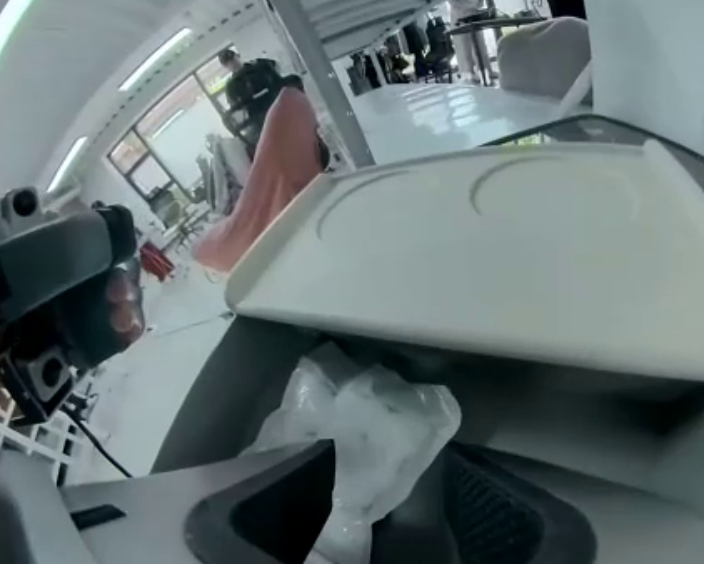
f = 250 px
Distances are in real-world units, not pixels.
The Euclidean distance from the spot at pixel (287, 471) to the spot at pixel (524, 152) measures 204 millimeters.
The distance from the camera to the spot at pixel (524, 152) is 130 millimeters.
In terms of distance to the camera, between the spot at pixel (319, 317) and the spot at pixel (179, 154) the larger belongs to the spot at pixel (179, 154).
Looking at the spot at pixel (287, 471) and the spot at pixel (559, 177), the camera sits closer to the spot at pixel (287, 471).
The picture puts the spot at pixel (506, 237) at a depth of 94 millimeters.
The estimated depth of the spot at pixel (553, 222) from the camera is 88 millimeters.
